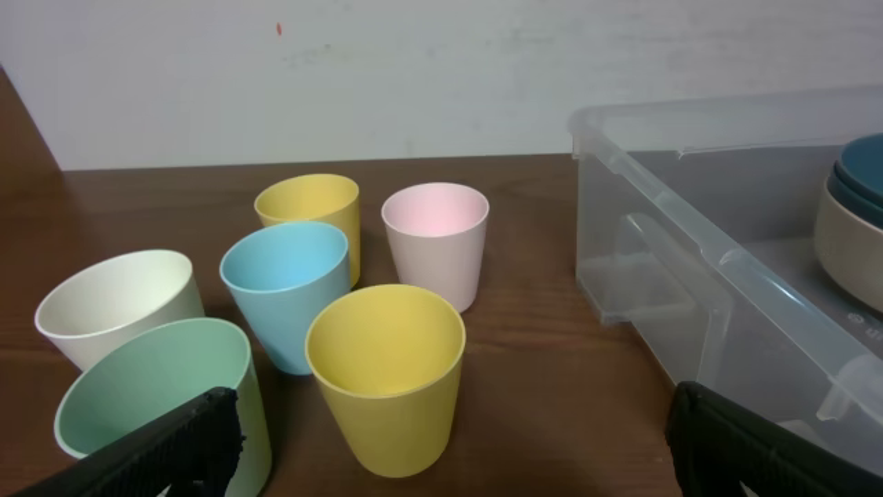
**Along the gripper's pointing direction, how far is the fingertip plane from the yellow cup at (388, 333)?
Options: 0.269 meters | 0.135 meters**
0.135 meters

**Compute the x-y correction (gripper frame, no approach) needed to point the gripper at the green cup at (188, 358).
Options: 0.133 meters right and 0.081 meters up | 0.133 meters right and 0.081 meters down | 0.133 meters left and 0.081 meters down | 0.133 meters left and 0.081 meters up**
0.133 meters left and 0.081 meters down

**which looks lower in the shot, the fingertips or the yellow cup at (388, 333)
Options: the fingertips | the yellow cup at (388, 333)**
the fingertips

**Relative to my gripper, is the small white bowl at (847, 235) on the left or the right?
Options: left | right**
right

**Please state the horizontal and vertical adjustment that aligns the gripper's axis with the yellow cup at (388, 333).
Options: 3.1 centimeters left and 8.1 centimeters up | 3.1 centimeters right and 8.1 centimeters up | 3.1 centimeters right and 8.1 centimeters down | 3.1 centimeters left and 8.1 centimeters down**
3.1 centimeters left and 8.1 centimeters down

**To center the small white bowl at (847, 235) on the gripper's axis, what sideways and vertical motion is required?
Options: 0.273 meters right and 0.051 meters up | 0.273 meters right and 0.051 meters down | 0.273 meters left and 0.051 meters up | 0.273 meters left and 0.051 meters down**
0.273 meters right and 0.051 meters down

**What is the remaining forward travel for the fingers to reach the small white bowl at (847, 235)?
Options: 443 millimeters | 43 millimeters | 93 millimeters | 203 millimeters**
203 millimeters

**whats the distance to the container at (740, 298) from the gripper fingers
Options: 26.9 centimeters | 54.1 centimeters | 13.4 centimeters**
13.4 centimeters

